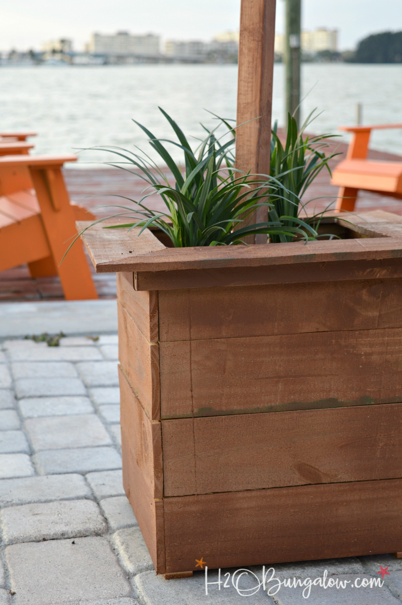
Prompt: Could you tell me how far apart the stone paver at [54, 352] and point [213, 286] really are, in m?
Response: roughly 1.28 metres

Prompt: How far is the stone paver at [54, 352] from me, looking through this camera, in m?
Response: roughly 2.66 metres

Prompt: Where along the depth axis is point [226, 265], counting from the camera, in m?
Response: roughly 1.44 metres

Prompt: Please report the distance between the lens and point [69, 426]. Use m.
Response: roughly 2.17 metres

